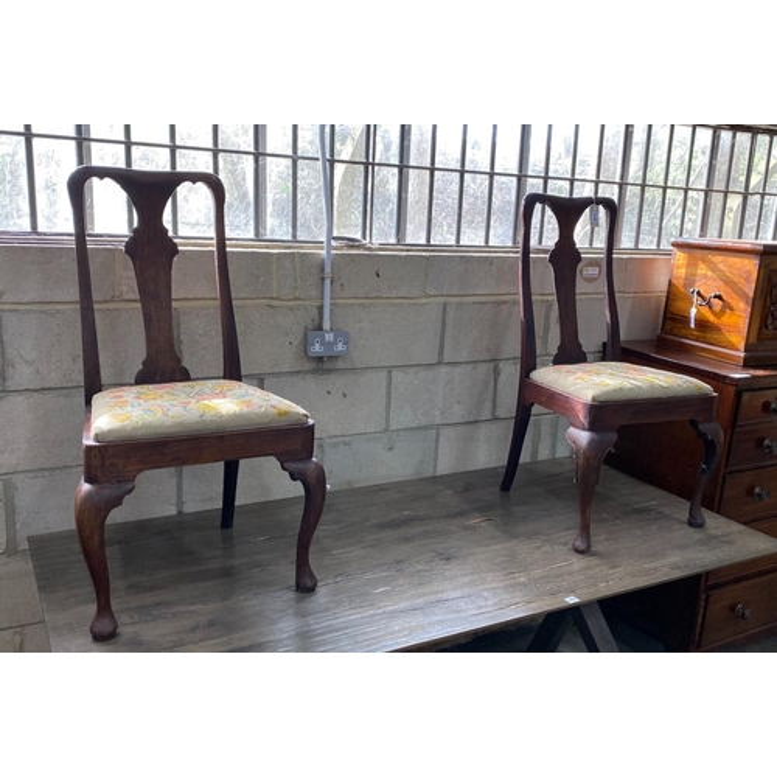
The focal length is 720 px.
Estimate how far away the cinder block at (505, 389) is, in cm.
256.2
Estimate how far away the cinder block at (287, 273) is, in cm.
209.2
